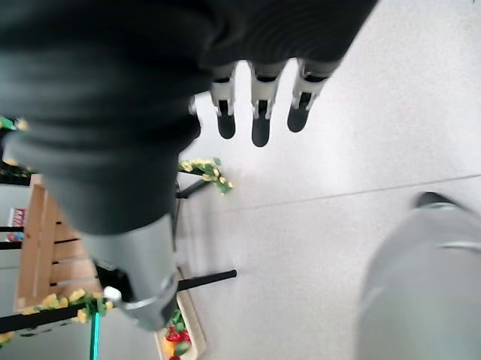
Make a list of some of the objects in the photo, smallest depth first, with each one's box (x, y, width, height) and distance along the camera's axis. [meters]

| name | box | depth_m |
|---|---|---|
| wooden crate | [154, 269, 53, 91] | 0.905 |
| yellow flower garland | [179, 158, 55, 36] | 0.911 |
| basket of vegetables | [156, 291, 50, 69] | 0.952 |
| red vegetable | [166, 332, 17, 11] | 0.965 |

